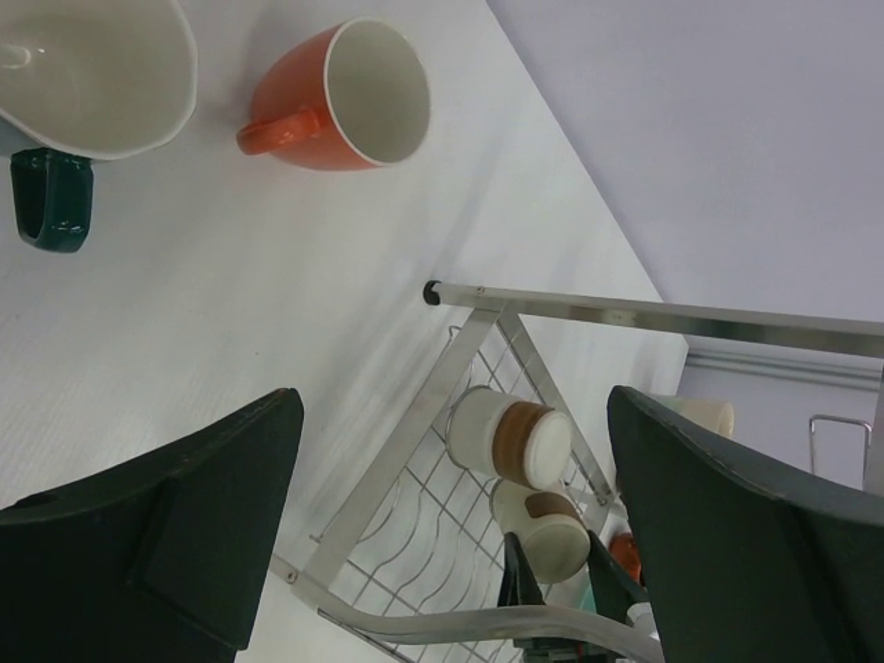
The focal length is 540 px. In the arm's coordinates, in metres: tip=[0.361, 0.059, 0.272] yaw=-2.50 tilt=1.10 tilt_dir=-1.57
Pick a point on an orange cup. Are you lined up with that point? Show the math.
Orange cup: at (357, 95)
Going straight down, the gripper lands at: (132, 345)
Gap right in the image ≈ 0.126 m
Gap up in the image ≈ 0.162 m
Image right, in the arm's axes = (cos(yaw), sin(yaw)) = (cos(-2.50), sin(-2.50)) = (-0.801, -0.598)
Image up, in the arm's axes = (-sin(yaw), cos(yaw)) = (0.598, -0.801)
Move = gap right * image right + gap up * image up = 0.126 * (-0.801, -0.598) + 0.162 * (0.598, -0.801) = (-0.004, -0.205) m
New position = tip + move = (0.361, 0.059) + (-0.004, -0.205) = (0.357, -0.146) m
Distance to move = sqrt((-0.004)^2 + (-0.205)^2) = 0.205 m
Lined up (within 0.02 m)? 0.205 >= 0.02, so no
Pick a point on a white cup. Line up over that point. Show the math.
White cup: at (547, 525)
Going straight down, the gripper lands at: (132, 345)
Gap right in the image ≈ 0.261 m
Gap up in the image ≈ -0.161 m
Image right, in the arm's axes = (cos(yaw), sin(yaw)) = (cos(-2.50), sin(-2.50)) = (-0.801, -0.598)
Image up, in the arm's axes = (-sin(yaw), cos(yaw)) = (0.598, -0.801)
Move = gap right * image right + gap up * image up = 0.261 * (-0.801, -0.598) + (-0.161) * (0.598, -0.801) = (-0.305, -0.027) m
New position = tip + move = (0.361, 0.059) + (-0.305, -0.027) = (0.056, 0.032) m
Distance to move = sqrt((-0.305)^2 + (-0.027)^2) = 0.306 m
Lined up before moving (within 0.02 m)? 0.306 >= 0.02, so no
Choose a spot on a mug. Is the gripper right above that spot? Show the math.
Mug: at (502, 435)
Going straight down, the gripper lands at: (132, 345)
Gap right in the image ≈ 0.232 m
Gap up in the image ≈ -0.084 m
Image right, in the arm's axes = (cos(yaw), sin(yaw)) = (cos(-2.50), sin(-2.50)) = (-0.801, -0.598)
Image up, in the arm's axes = (-sin(yaw), cos(yaw)) = (0.598, -0.801)
Move = gap right * image right + gap up * image up = 0.232 * (-0.801, -0.598) + (-0.084) * (0.598, -0.801) = (-0.236, -0.071) m
New position = tip + move = (0.361, 0.059) + (-0.236, -0.071) = (0.125, -0.012) m
Distance to move = sqrt((-0.236)^2 + (-0.071)^2) = 0.246 m
Lined up (within 0.02 m)? 0.246 >= 0.02, so no
